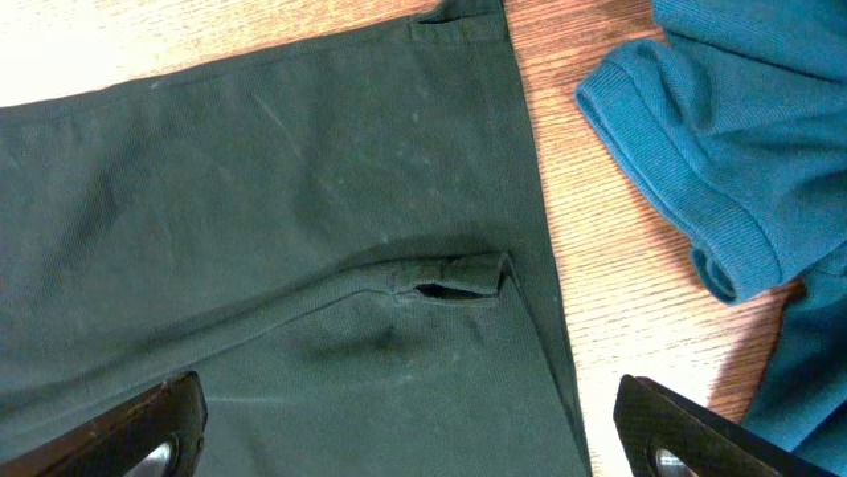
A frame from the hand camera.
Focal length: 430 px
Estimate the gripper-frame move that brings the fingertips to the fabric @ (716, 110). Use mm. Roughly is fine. 123 mm to the right, 45 mm up, 112 mm forward
